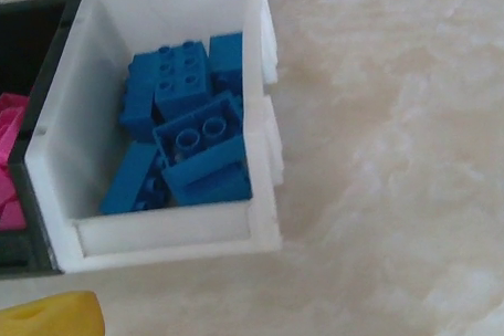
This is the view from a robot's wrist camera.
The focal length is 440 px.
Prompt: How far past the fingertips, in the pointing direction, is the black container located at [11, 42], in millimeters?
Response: 247

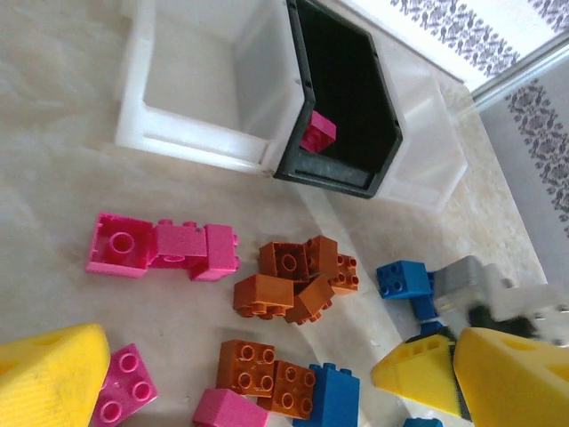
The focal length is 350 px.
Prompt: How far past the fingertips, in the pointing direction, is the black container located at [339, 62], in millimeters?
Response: 363

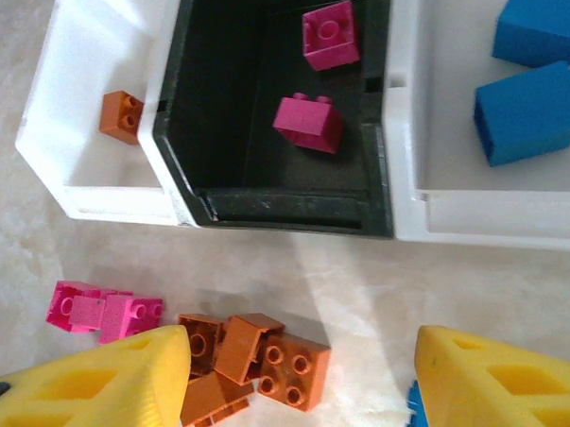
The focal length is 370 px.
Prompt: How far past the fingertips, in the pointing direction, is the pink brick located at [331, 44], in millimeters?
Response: 185

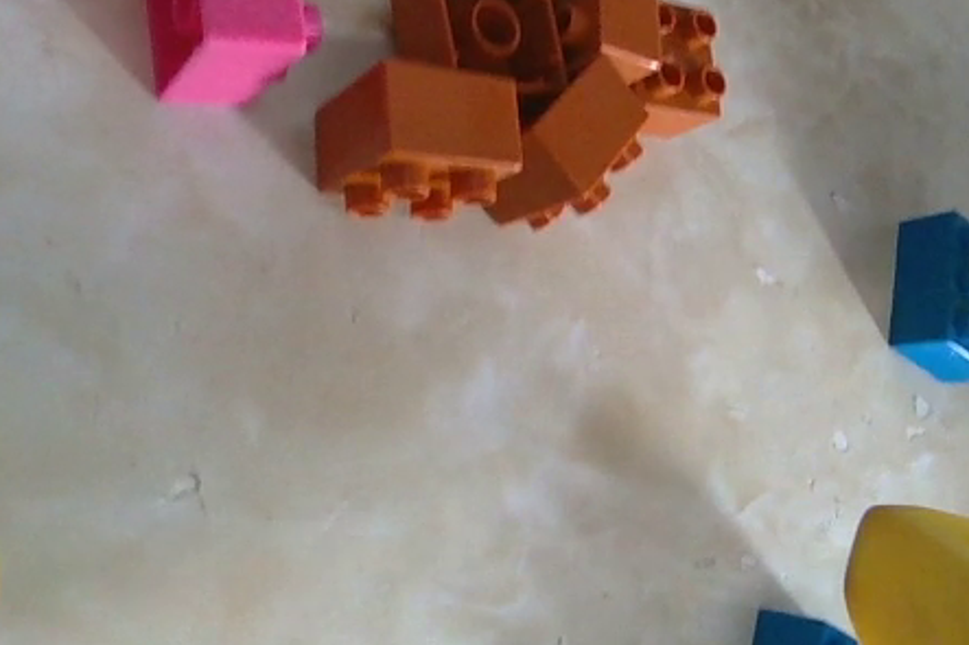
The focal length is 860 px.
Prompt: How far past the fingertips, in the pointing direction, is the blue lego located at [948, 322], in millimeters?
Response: 160

